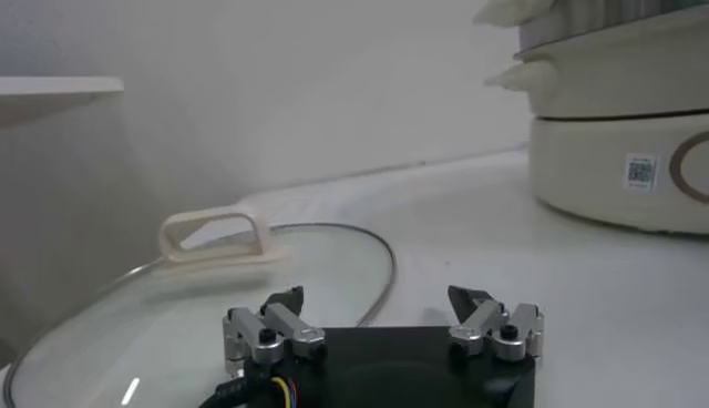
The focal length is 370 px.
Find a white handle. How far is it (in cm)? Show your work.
Position in the image: (257, 253)
Endpoints: (158, 234), (269, 234)
Size in pixels = 269 - 158 = 111 px
Real size: about 8.8 cm
Distance from the camera = focal length * real size / size in pixels = 370 * 8.8 / 111 = 29.3 cm
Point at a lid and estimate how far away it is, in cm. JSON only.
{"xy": [134, 355], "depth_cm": 24.1}
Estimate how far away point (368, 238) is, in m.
0.369
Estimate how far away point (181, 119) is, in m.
0.681
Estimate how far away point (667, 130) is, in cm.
22.6
